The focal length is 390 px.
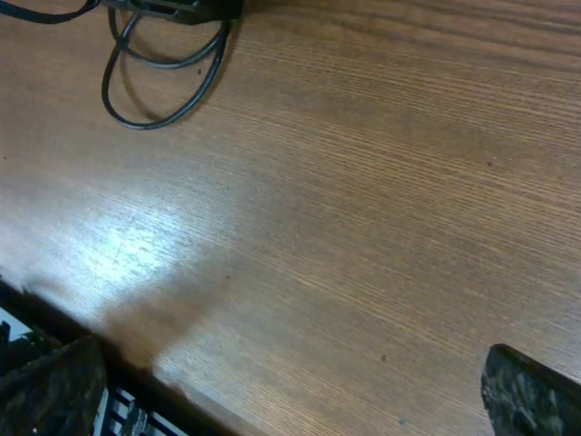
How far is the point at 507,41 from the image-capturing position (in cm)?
22.2

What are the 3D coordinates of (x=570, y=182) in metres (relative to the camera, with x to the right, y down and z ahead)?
(0.154, -0.020, 0.211)

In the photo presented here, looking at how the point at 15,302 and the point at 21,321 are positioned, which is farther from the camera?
the point at 15,302

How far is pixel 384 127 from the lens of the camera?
0.841ft

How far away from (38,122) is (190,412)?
1.102ft

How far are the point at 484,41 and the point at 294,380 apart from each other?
0.856 feet

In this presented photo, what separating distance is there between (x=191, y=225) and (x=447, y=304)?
0.679 feet

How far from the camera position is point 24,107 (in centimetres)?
43.0

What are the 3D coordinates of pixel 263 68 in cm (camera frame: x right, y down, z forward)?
(-2.0, -11.2, 29.5)

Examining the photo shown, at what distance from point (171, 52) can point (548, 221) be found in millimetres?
308

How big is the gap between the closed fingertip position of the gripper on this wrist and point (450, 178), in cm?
18.4

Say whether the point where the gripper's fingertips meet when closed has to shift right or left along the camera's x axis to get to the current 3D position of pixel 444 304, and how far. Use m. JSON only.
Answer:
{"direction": "right", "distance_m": 0.095}

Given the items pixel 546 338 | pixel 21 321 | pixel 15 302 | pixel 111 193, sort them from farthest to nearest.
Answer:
pixel 15 302 > pixel 21 321 > pixel 111 193 > pixel 546 338

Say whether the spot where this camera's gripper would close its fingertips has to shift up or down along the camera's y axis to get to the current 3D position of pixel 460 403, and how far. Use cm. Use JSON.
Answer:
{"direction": "down", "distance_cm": 8.2}

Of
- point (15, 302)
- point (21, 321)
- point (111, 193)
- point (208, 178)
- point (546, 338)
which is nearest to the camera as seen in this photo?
point (546, 338)

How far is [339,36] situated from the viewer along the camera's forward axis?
267 mm

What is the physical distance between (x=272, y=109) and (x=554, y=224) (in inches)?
7.77

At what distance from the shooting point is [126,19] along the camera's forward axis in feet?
1.168

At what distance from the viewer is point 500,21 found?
0.223 metres

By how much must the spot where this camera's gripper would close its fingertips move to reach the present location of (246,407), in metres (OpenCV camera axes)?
(-0.037, 0.118, 0.221)

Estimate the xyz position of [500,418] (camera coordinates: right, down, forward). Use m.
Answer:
(0.047, 0.045, 0.087)

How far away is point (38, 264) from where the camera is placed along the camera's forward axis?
0.432 meters

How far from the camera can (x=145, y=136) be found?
0.351m

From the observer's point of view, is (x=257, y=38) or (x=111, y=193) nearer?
(x=257, y=38)

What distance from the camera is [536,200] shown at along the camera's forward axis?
21.9cm

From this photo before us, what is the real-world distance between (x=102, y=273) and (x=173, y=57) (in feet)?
0.703
